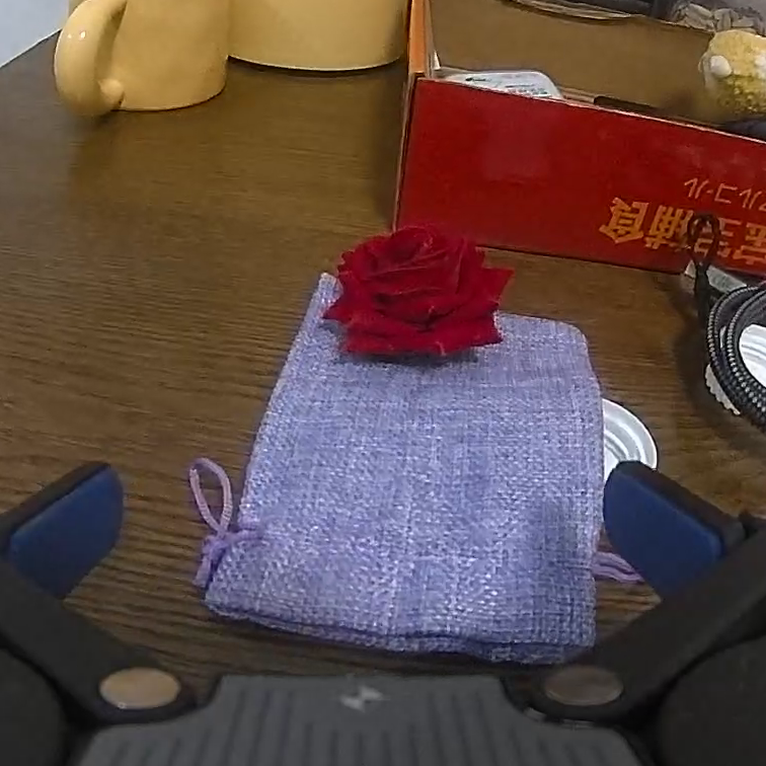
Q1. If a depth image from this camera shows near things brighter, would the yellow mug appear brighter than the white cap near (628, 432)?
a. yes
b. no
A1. b

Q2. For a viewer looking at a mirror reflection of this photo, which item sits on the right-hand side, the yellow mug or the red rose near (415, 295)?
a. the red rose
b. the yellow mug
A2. b

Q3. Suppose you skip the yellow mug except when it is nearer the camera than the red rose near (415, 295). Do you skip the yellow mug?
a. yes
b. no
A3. a

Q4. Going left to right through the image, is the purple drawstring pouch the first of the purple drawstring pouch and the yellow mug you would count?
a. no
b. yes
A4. a

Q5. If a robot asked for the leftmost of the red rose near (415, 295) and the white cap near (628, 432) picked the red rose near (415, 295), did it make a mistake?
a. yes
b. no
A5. b

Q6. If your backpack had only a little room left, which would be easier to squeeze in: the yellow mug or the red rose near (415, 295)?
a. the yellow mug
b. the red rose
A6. b

